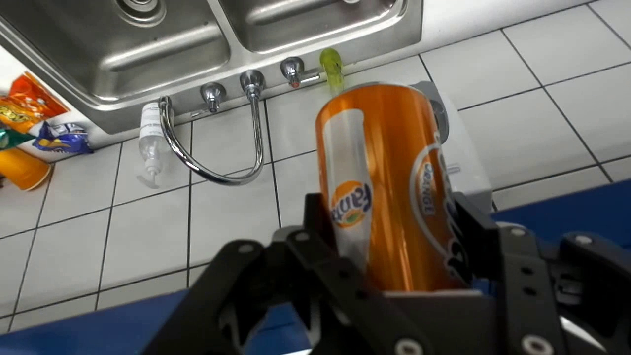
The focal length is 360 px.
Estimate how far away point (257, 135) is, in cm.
78.1
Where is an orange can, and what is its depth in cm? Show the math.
Position in the image: (384, 183)
Edge pixels: (326, 205), (447, 178)
Apparent span = √((447 − 326)² + (205 − 178)²) = 124 px
Actual span ≈ 5.0 cm
Depth = focal length × actual span / apparent span = 360 × 5.0 / 124 = 14.5 cm
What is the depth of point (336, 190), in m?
0.147
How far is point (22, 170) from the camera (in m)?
0.909
